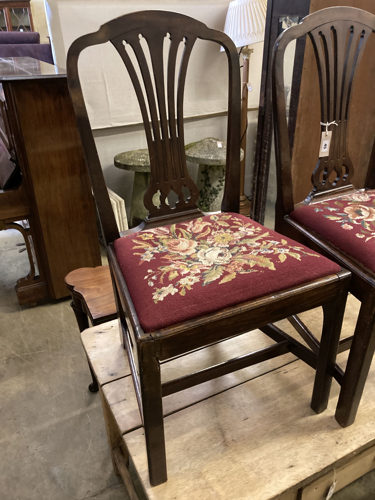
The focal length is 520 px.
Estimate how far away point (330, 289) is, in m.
1.01
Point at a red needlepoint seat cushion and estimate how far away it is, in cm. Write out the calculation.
Pixel: (210, 267)
Opposite edges: (124, 277), (336, 265)
Apparent span = sqrt((336 - 124)^2 + (277 - 265)^2) = 212 px
Physical span: about 41.6 cm
Depth = focal length * physical span / apparent span = 520 * 41.6 / 212 = 102.0 cm
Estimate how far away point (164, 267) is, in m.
1.02
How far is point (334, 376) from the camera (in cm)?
111.0
